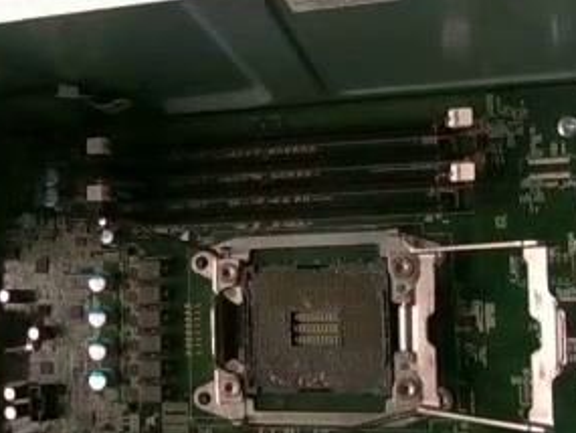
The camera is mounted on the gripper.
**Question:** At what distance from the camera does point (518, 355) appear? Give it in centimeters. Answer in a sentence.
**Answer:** The depth of point (518, 355) is 32.1 cm.

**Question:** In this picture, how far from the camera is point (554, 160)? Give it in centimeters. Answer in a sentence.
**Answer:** The distance from the camera to point (554, 160) is 32.0 cm.

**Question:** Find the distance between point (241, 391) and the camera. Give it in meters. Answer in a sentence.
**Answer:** In camera coordinates, point (241, 391) has a depth of 0.338 m.

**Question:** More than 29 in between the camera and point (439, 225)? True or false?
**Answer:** false

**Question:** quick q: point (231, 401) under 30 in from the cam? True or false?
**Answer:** true

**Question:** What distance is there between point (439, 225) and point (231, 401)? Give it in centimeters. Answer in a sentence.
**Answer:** The distance separating point (439, 225) and point (231, 401) is roughly 11.4 cm.

